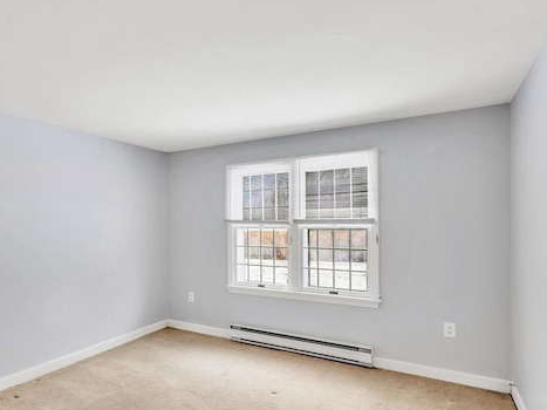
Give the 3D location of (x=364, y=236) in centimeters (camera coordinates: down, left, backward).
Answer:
(30, -86, -360)

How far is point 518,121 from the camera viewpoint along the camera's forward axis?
2803 mm

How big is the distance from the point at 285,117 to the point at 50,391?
2997 millimetres

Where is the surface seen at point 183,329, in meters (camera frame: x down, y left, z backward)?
(1.56, 1.13, -4.42)

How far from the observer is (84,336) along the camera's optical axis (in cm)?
347

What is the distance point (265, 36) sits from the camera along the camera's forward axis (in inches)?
72.8

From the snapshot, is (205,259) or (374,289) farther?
(205,259)

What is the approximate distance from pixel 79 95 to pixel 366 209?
262cm

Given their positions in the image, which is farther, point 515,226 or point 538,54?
point 515,226

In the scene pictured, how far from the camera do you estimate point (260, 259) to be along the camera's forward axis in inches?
165

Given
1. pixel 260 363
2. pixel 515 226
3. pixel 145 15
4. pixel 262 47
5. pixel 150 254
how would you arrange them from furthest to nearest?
1. pixel 150 254
2. pixel 260 363
3. pixel 515 226
4. pixel 262 47
5. pixel 145 15

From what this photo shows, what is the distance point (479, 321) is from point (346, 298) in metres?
1.08

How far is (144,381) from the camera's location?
2.98 metres

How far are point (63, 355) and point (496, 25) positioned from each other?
4030mm

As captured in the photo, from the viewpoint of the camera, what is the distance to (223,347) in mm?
3868

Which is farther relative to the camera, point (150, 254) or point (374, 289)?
point (150, 254)

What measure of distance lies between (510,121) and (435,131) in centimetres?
52

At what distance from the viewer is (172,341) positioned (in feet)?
13.1

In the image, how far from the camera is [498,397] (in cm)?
290

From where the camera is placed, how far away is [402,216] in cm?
341

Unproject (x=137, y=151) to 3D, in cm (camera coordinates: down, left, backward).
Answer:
(-63, 162, -421)

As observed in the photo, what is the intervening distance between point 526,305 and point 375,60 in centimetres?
186

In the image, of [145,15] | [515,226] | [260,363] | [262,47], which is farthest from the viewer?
[260,363]
